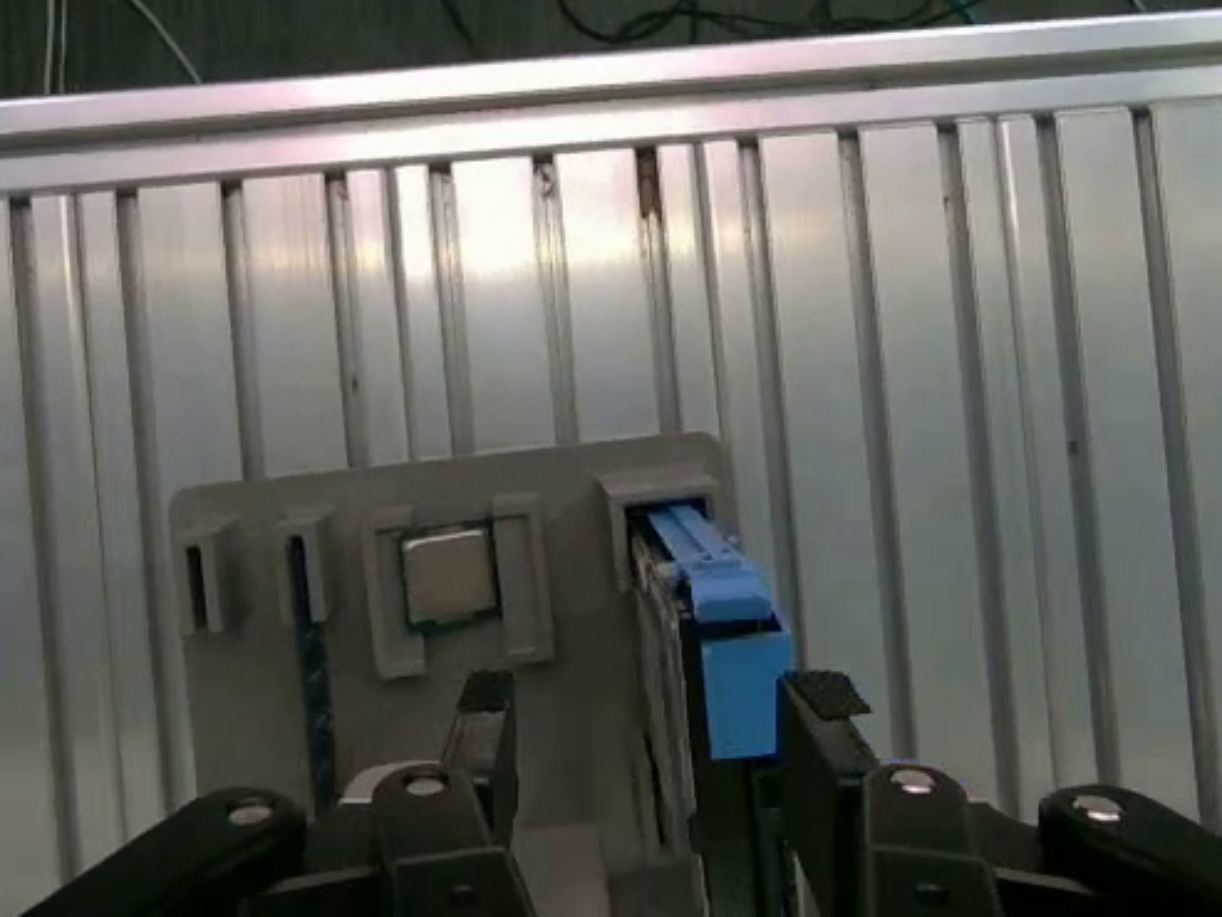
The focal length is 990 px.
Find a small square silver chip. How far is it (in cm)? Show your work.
Position in the image: (452, 578)
Edge pixels: (443, 532), (454, 623)
Span in the image = √((454 − 443)² + (623 − 532)²) = 92 px
Real span ≈ 3.4 cm
Distance = focal length × real span / span in the image = 990 × 3.4 / 92 = 36.6 cm
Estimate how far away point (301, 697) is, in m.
0.337
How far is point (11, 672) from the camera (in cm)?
36.6
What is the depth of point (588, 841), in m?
0.362
